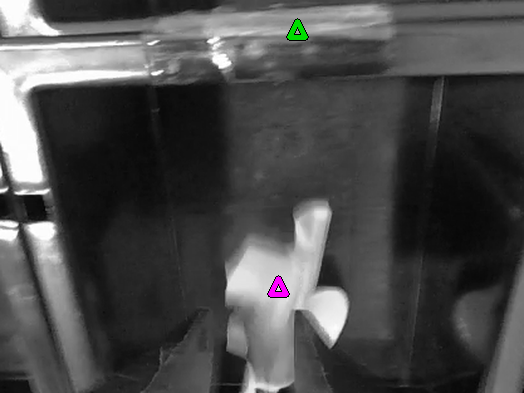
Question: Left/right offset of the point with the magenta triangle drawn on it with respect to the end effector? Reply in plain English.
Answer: Roughly 0.3 inches to the right.

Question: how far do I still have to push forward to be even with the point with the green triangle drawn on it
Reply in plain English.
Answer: Estimated 0.4 inches.

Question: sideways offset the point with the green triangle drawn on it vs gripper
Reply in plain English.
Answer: Estimate: 0.4 inches to the right.

